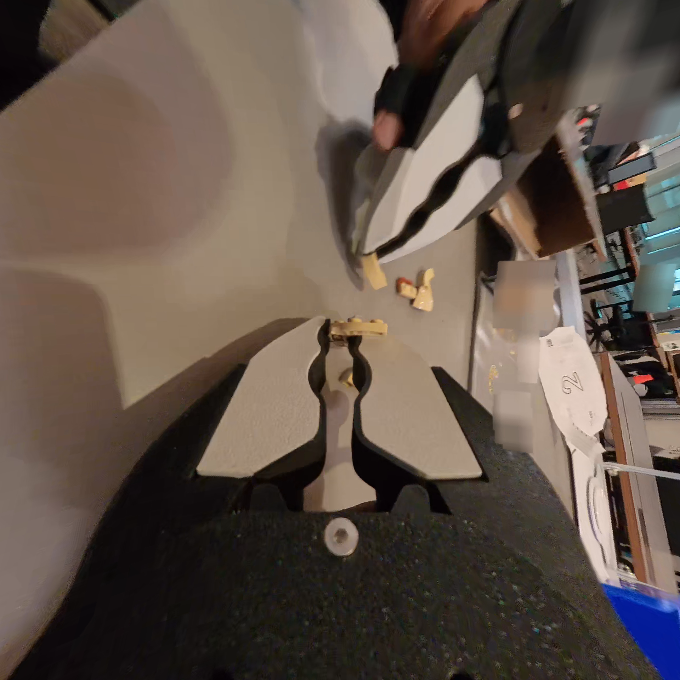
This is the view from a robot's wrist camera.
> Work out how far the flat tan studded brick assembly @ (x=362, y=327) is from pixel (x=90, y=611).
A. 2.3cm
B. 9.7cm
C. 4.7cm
B.
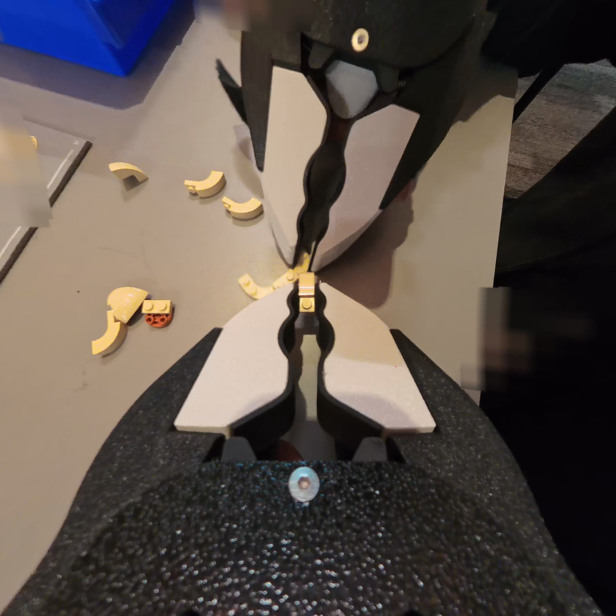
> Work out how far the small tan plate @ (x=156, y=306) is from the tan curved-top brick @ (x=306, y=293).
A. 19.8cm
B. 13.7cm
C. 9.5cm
C.
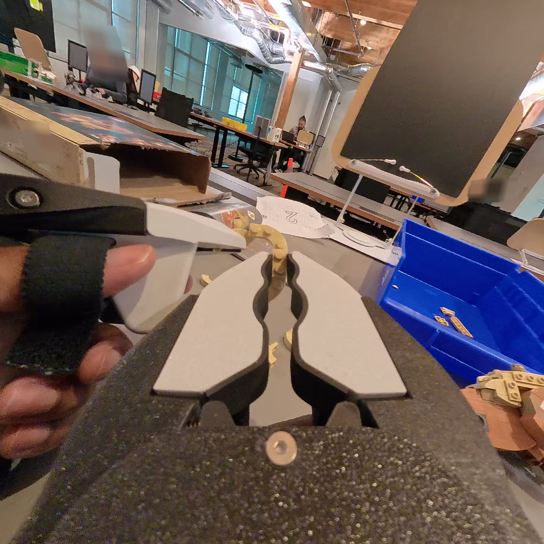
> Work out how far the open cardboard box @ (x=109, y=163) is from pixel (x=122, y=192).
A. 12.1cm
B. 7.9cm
B.
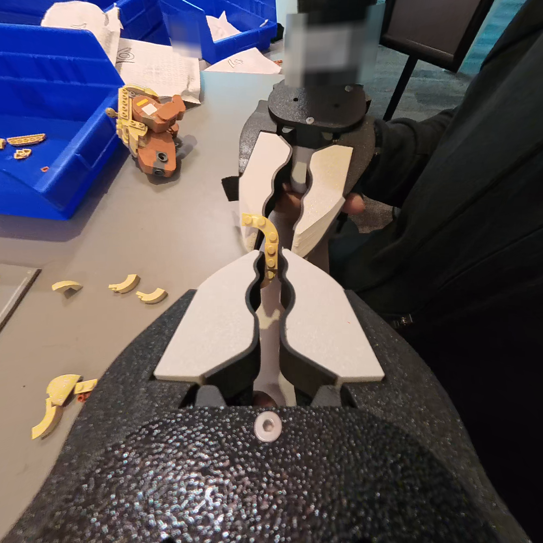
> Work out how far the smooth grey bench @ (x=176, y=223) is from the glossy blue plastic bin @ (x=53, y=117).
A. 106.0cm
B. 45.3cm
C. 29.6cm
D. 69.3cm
C.
